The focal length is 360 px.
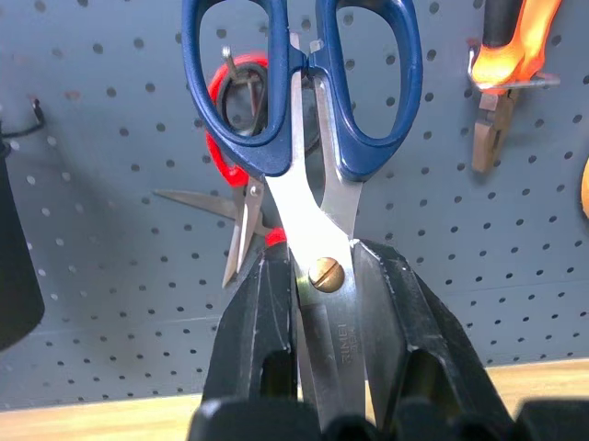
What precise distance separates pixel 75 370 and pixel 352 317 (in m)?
0.350

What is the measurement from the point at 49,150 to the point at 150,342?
181 millimetres

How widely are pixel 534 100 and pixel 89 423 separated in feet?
1.475

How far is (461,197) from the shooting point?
0.844ft

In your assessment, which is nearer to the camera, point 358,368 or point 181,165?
point 358,368

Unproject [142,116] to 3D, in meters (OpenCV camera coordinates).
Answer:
(-0.097, -0.068, 0.229)

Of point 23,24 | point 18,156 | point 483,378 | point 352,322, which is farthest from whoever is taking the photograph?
point 18,156

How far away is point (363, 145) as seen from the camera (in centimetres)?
10.4

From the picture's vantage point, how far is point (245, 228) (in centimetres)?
25.6

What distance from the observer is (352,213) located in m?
0.104

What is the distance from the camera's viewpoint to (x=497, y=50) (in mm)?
186

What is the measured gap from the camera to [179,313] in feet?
1.002

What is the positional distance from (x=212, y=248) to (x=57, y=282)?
0.442ft

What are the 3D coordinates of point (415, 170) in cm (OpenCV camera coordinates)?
(8.3, -3.6, 24.8)

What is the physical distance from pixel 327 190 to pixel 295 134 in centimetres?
1.8

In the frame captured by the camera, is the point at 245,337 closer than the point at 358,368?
Yes

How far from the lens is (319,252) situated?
0.100 metres

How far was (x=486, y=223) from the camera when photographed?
26.8 cm

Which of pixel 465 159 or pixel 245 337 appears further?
pixel 465 159

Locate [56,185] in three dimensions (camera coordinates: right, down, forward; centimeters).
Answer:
(-16.6, -2.6, 24.9)

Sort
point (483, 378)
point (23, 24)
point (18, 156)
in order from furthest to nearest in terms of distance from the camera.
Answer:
point (18, 156) > point (23, 24) > point (483, 378)

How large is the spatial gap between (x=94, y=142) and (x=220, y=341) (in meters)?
0.219

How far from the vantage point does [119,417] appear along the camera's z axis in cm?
33.6
